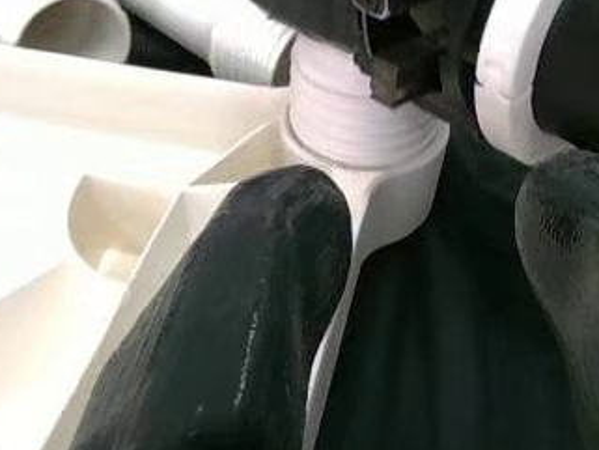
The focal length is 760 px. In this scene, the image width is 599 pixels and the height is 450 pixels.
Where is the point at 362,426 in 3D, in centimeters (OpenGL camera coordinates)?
(1.8, -5.5, -21.5)

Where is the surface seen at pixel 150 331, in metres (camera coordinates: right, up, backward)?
(-0.013, -0.009, -0.069)

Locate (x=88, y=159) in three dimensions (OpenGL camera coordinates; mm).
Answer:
(-67, 21, -248)

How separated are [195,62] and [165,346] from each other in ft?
0.863

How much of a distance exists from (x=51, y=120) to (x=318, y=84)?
96 mm

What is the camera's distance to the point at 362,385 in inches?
8.82

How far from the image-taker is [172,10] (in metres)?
0.305

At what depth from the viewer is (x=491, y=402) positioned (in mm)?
219

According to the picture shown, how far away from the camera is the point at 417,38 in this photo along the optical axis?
169 mm

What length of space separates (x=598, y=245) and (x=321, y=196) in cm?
3.2

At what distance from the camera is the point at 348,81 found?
0.215 metres

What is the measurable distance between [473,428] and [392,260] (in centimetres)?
6.4

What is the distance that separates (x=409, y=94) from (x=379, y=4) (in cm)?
2.8

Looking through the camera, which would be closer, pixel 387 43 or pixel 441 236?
pixel 387 43

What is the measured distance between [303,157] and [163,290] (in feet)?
0.548

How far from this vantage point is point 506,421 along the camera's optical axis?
215mm

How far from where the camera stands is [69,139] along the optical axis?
0.255 metres

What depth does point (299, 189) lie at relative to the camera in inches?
3.48

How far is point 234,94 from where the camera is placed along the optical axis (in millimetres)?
248
